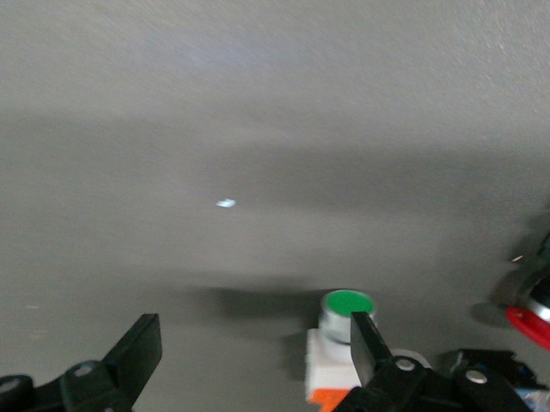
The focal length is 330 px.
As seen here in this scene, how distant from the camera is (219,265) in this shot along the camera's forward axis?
0.584 feet

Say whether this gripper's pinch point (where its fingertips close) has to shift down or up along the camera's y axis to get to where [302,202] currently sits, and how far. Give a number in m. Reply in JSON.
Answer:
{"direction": "up", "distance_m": 0.066}

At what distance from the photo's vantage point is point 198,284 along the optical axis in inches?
7.17

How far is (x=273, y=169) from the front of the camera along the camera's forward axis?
160mm

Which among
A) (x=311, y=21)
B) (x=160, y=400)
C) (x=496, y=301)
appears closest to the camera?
(x=311, y=21)

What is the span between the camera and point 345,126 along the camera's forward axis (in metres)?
0.152

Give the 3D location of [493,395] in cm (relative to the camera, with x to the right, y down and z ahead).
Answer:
(5.9, 5.1, 9.0)

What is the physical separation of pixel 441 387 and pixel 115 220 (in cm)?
15.8

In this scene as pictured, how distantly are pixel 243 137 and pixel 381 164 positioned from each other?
0.218 feet

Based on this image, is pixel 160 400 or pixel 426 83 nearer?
pixel 426 83

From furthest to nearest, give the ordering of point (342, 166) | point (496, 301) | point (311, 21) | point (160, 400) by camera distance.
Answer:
point (160, 400) → point (496, 301) → point (342, 166) → point (311, 21)

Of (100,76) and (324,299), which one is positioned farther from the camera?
(324,299)

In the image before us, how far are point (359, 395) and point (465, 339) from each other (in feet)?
0.462

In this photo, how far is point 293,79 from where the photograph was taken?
14.6 centimetres

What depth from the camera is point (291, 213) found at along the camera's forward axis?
0.549 ft

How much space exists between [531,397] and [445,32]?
0.185 metres

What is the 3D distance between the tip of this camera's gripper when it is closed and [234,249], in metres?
0.044

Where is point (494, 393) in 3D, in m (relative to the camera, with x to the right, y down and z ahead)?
(0.060, 0.051, 0.091)

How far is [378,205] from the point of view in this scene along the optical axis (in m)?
0.165

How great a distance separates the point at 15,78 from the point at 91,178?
0.052 metres

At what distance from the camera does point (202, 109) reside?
0.151 metres

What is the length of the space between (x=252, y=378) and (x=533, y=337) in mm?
152

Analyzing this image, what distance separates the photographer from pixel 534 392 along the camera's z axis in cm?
17.0

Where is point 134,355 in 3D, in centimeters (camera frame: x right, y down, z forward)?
(-5.4, 5.5, 12.4)

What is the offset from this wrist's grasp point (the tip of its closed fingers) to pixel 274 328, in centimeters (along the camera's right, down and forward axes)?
(0.9, 0.6, 2.8)

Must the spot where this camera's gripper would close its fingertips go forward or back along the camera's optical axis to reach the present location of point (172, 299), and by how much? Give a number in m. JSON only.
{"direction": "forward", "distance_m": 0.022}

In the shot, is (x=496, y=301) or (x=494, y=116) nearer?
(x=494, y=116)
